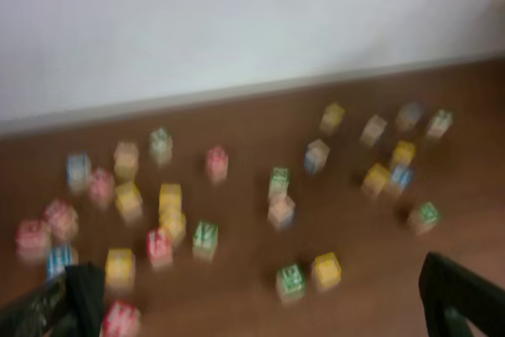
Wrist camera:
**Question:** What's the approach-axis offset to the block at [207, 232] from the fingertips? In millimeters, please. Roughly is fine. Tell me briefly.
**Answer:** Close to 309 mm.

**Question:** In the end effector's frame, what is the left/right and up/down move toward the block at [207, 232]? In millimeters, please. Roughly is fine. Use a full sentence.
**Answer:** It's 69 mm left and 223 mm down in the gripper's frame.

